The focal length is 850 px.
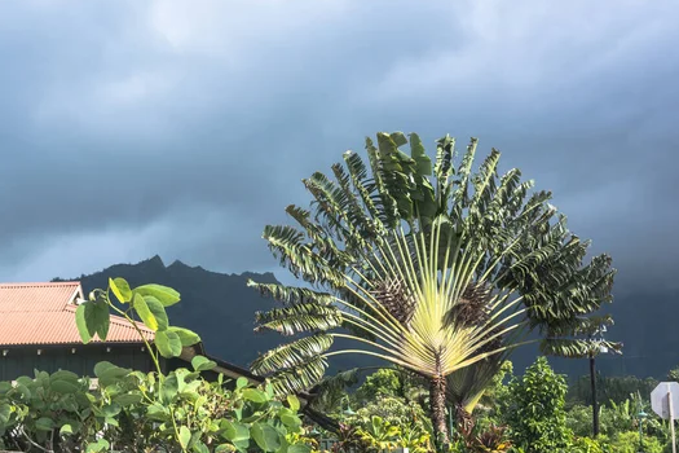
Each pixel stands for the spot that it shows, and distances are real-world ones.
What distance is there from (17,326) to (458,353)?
10.8 meters

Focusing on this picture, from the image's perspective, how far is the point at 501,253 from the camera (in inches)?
919

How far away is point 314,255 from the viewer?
22.2 metres

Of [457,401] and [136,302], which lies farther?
[457,401]

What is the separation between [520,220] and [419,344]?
5.32 m

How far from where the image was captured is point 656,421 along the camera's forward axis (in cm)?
5269

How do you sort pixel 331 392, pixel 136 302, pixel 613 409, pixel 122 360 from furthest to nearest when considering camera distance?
1. pixel 613 409
2. pixel 331 392
3. pixel 122 360
4. pixel 136 302

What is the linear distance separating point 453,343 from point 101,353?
859 centimetres

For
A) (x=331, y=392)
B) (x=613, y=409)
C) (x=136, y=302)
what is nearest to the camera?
(x=136, y=302)

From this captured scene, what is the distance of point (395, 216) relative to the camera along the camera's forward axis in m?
22.5

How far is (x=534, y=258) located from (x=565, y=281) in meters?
1.05

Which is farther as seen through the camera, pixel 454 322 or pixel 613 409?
pixel 613 409

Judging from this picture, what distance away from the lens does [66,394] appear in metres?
4.88

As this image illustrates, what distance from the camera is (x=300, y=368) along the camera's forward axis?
19.7 m

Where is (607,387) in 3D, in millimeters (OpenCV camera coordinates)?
(23532, 14161, 75016)

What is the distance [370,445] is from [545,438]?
4.96 m

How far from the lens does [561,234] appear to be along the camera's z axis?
2414cm

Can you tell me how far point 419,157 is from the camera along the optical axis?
22.8m

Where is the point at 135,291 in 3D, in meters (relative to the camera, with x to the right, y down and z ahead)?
(-1.10, 0.35, 4.53)

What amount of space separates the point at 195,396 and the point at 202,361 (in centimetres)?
45

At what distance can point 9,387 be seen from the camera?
501 centimetres

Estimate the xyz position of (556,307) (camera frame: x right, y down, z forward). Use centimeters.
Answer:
(587, 218, 2304)

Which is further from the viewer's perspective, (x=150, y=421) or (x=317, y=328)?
(x=317, y=328)
